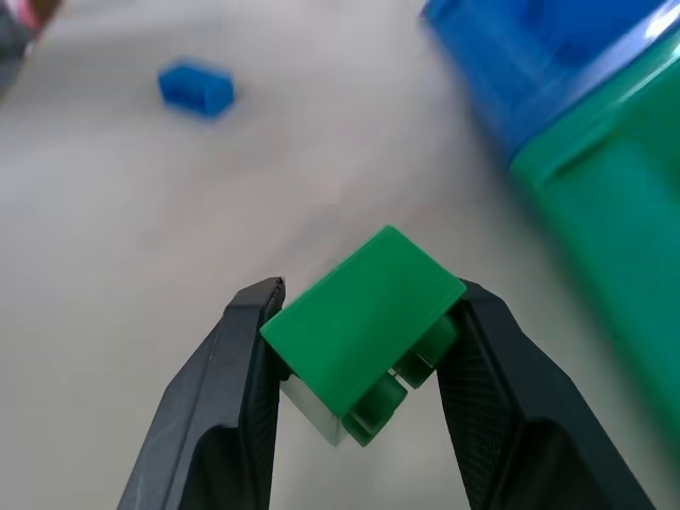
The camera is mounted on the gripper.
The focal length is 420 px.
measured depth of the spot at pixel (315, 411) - 8.2 cm
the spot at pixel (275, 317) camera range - 7.3 cm
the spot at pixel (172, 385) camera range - 6.5 cm
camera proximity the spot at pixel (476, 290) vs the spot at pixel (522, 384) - The spot at pixel (522, 384)
